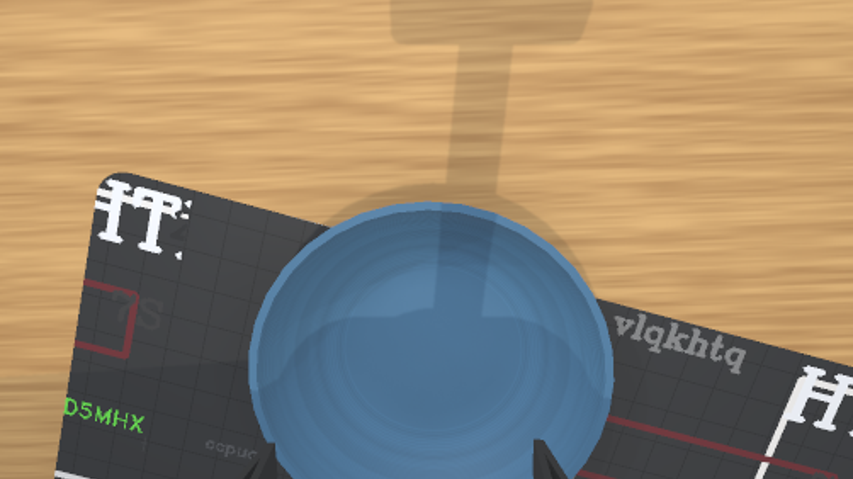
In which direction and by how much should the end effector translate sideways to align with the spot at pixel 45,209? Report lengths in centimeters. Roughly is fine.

Left 15 centimeters

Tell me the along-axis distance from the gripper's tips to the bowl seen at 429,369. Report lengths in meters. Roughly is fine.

Approximately 0.06 meters

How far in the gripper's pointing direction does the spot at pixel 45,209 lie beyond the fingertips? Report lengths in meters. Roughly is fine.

Approximately 0.07 meters

